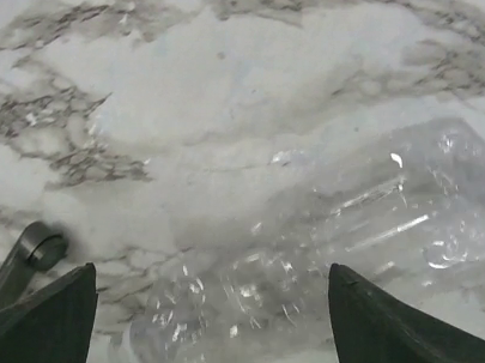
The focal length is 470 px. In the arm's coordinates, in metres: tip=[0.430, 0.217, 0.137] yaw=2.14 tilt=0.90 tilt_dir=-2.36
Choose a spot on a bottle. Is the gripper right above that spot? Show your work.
Bottle: at (420, 212)
Going straight down, the gripper lands at: (275, 251)
Error right in the picture ≈ 0.076 m
Error up in the picture ≈ 0.020 m
Picture right, in the arm's axes = (cos(yaw), sin(yaw)) = (cos(2.14), sin(2.14)) = (-0.539, 0.842)
Picture up, in the arm's axes = (-sin(yaw), cos(yaw)) = (-0.842, -0.539)
Move = error right × picture right + error up × picture up = 0.076 × (-0.539, 0.842) + 0.020 × (-0.842, -0.539) = (-0.058, 0.053) m
Goal = tip + move = (0.430, 0.217) + (-0.058, 0.053) = (0.372, 0.270) m
Distance to move = √((-0.058)² + 0.053²) = 0.079 m
Lined up (within 0.02 m)? 0.079 ≥ 0.02, so no
